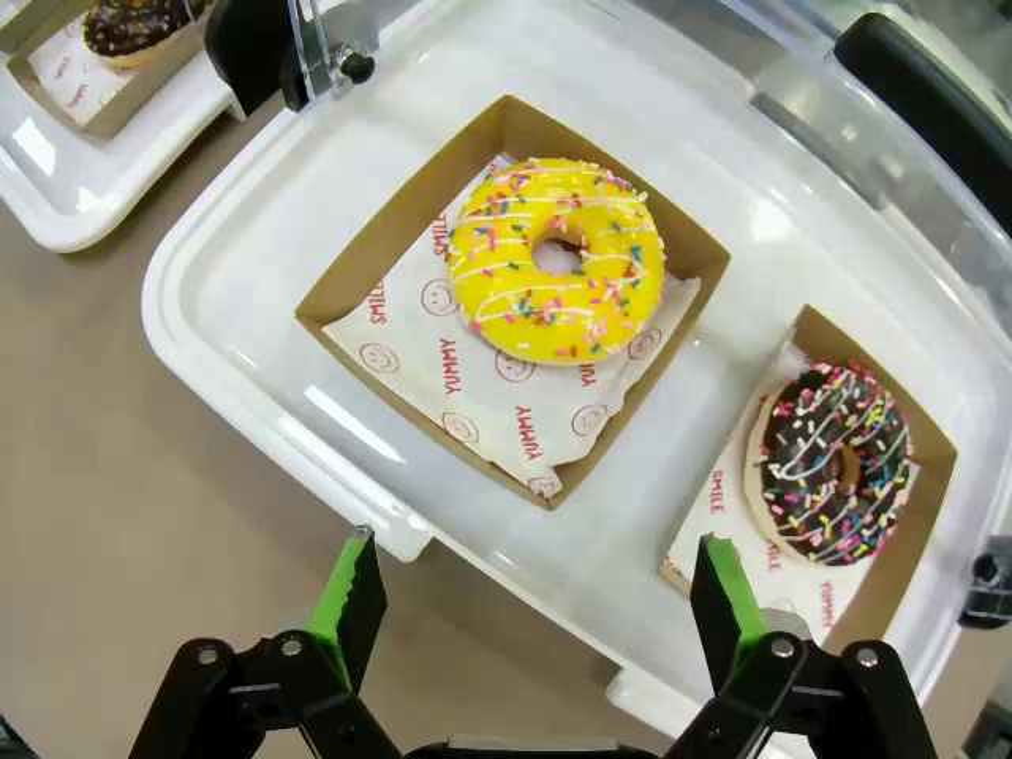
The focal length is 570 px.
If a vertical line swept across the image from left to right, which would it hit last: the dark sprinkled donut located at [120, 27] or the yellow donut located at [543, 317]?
the yellow donut

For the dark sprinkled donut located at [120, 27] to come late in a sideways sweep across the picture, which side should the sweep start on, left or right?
right

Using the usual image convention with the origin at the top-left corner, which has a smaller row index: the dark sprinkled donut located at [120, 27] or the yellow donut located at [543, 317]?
the dark sprinkled donut

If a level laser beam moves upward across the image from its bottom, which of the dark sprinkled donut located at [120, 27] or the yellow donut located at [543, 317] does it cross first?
the yellow donut

